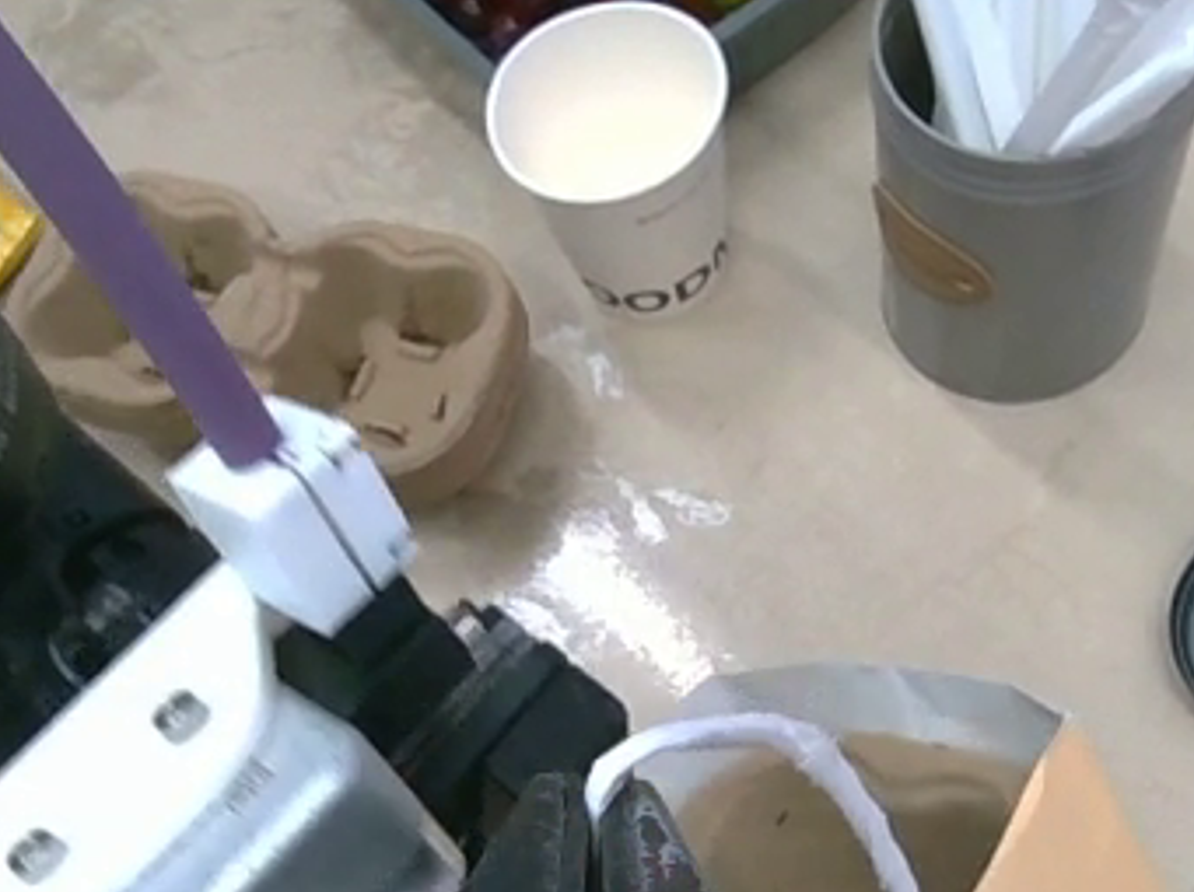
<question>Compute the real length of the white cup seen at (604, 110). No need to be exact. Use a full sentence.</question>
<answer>The physical length of the white cup seen at (604, 110) comes to roughly 12 cm.</answer>
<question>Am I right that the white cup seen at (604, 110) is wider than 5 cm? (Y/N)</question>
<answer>Y</answer>
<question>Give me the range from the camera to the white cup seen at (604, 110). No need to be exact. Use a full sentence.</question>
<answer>From the lens, the white cup seen at (604, 110) is about 52 cm away.</answer>
